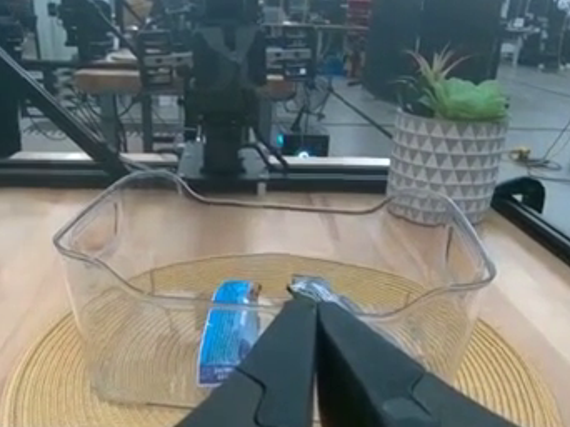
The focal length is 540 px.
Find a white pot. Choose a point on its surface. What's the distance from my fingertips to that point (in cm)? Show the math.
Where the fingertips would meet: pixel (314, 336), depth ≈ 10.9 cm
White pot: pixel (447, 155), depth ≈ 61.5 cm
Forward = object depth - fingertip depth = 61.5 - 10.9 = 50.6 cm
Right of the fingertips ≈ 20.1 cm
Down from the fingertips ≈ -12.0 cm
Total distance = sqrt(forward^2 + right^2 + down^2) = sqrt(50.6^2 + 20.1^2 + (-12.0)^2) = 55.8 cm
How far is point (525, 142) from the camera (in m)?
4.427
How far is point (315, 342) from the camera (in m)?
0.089
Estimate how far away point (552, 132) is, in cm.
445.5
